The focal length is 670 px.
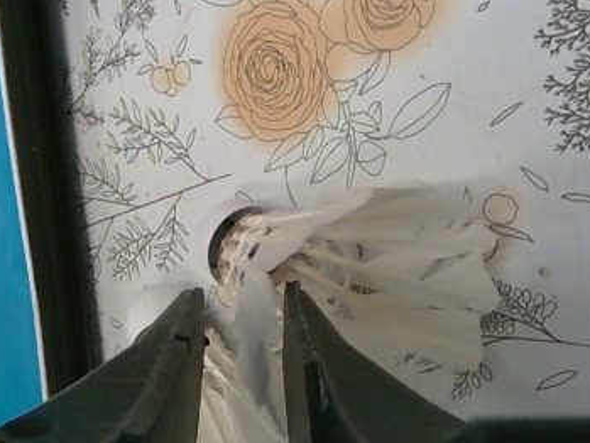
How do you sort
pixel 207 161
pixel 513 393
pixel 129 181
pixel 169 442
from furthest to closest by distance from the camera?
1. pixel 129 181
2. pixel 207 161
3. pixel 513 393
4. pixel 169 442

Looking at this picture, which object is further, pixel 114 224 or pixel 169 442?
pixel 114 224

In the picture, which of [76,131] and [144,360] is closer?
[144,360]

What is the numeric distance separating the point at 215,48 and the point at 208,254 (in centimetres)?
6.9

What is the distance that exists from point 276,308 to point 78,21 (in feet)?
0.451

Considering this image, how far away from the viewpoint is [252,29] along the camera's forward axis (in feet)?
0.658

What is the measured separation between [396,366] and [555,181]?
6.7 cm

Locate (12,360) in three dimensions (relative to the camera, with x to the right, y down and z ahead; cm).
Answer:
(-12.3, 6.1, 28.0)

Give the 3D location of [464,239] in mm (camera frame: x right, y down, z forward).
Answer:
(43, 5, 172)

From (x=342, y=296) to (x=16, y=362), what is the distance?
0.164 meters

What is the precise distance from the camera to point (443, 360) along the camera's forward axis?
181mm

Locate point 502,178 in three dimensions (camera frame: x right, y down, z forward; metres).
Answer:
(0.050, -0.010, 0.165)

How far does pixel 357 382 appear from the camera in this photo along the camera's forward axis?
9.2 centimetres

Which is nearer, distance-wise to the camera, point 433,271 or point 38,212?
point 433,271

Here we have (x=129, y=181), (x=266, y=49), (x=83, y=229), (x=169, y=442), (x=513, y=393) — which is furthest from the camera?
(x=83, y=229)

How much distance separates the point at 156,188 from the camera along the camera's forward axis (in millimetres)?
237

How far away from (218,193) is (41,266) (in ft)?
0.278

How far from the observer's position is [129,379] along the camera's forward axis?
0.299 feet

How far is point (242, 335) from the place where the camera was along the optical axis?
19.4 cm

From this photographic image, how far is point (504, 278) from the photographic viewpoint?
0.556 ft

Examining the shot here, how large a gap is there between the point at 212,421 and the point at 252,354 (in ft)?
0.088

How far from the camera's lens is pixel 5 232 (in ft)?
0.864

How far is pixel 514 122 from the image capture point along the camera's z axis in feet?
0.529
